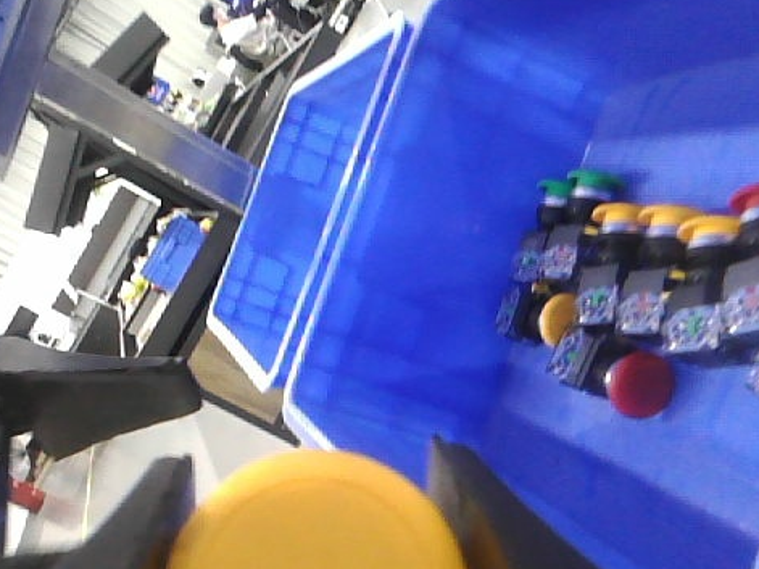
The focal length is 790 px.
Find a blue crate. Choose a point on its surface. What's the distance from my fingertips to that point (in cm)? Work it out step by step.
Where the fingertips would meet: pixel (316, 510), depth ≈ 11.7 cm
Blue crate: pixel (331, 118), depth ≈ 101.1 cm
Ahead = object depth - fingertip depth = 101.1 - 11.7 = 89.4 cm
Right of the fingertips ≈ 4.2 cm
Down from the fingertips ≈ -25.4 cm
Total distance = √(ahead² + right² + down²) = √(89.4² + 4.2² + (-25.4)²) = 93.0 cm
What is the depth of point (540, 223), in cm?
57.8
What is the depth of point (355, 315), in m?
0.577
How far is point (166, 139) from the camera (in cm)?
101.8
